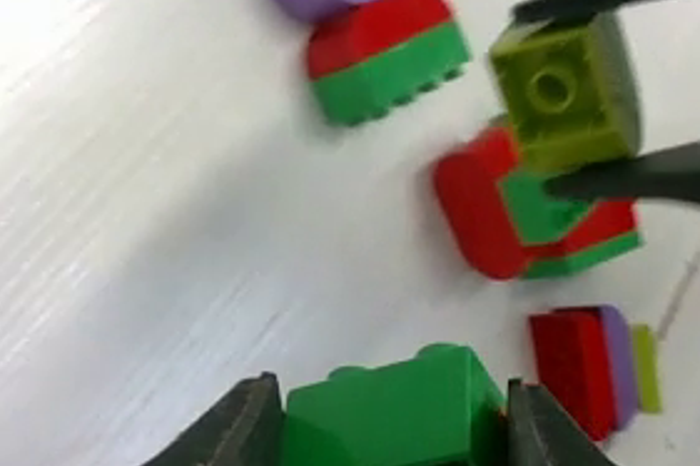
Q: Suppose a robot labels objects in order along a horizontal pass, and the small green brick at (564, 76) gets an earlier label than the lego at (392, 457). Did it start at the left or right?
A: Right.
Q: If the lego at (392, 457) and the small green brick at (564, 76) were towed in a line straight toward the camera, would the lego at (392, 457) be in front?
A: Yes.
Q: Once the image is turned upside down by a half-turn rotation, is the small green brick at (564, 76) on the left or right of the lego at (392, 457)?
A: Left.
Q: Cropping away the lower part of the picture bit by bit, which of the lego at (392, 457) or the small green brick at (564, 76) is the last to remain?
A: The small green brick.
